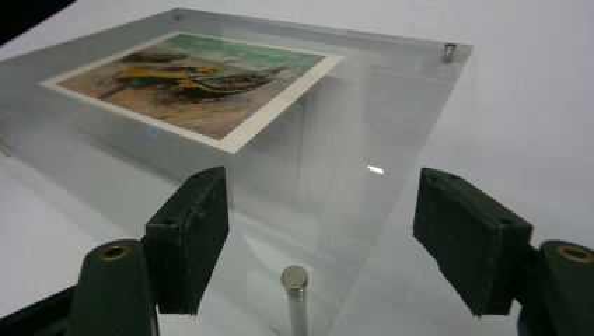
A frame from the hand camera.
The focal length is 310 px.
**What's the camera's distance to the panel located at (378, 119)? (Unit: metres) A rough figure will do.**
approximately 0.21 m

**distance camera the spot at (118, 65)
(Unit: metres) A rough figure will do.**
approximately 0.22 m

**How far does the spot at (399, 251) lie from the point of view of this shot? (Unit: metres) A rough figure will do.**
approximately 0.15 m

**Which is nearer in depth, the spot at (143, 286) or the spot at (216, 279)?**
the spot at (143, 286)

